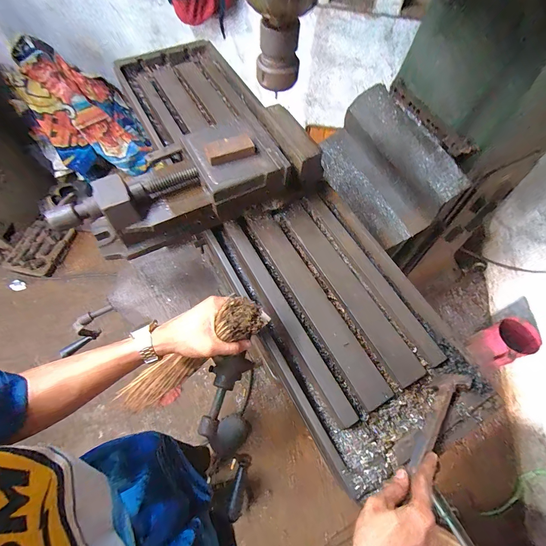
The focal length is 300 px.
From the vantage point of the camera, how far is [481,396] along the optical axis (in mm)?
434

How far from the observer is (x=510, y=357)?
122.4 centimetres

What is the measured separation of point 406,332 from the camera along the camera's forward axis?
489 millimetres

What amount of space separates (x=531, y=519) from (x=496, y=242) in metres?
1.21

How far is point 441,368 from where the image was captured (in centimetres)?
45.8

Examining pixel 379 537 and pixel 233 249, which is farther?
pixel 233 249

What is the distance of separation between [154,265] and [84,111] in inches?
47.09

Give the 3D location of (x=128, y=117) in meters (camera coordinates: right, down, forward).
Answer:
(-0.802, -0.864, 1.646)

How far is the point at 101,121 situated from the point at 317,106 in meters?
1.13

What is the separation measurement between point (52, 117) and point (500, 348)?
223.4 centimetres

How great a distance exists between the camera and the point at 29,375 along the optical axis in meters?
0.36

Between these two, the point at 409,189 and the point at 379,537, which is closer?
the point at 379,537

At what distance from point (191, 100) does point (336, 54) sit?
107.4cm

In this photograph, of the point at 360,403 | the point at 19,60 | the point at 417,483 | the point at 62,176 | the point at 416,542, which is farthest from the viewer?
the point at 62,176

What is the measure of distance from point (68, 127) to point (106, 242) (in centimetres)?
132.4

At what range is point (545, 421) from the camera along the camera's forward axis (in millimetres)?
1161

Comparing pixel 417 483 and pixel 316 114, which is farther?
pixel 316 114

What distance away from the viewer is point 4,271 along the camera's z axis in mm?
1519

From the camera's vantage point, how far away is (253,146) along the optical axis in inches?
18.56

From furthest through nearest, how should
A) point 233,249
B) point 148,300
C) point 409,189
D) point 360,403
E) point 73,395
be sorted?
point 409,189 > point 148,300 > point 233,249 > point 360,403 > point 73,395

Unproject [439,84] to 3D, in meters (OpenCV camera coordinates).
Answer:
(0.391, -0.442, 0.696)

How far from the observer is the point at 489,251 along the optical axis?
1625 mm

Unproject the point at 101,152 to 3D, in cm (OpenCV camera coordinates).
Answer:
(-89.4, -62.8, 154.0)
